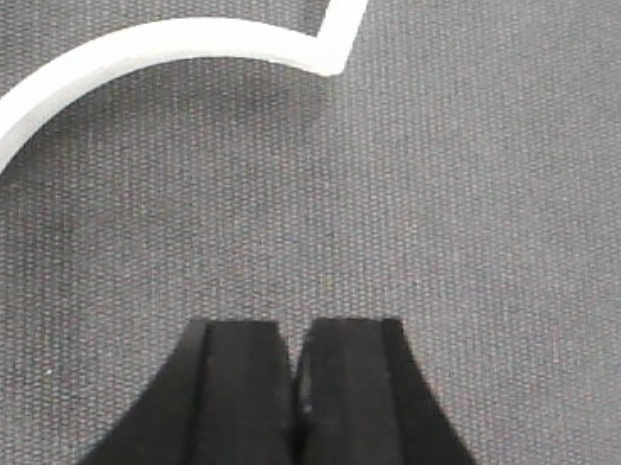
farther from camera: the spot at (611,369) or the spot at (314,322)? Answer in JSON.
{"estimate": "spot at (611,369)"}
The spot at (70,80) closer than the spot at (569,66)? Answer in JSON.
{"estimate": true}
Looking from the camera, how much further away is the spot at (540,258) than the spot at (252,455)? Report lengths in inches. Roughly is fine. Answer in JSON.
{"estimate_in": 7}
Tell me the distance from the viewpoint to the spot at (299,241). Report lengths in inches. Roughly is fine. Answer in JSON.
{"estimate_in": 10}
